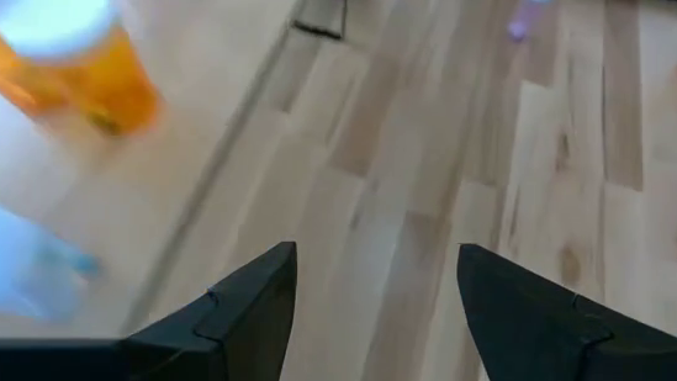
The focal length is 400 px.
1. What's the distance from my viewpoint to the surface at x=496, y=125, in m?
0.414 m or so.
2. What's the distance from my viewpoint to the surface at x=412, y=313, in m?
0.333 m or so.
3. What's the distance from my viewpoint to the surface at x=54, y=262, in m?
0.191 m or so.
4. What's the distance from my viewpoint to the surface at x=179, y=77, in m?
0.244 m or so.
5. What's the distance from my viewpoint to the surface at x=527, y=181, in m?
0.387 m or so.
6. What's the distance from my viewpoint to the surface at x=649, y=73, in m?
0.453 m or so.
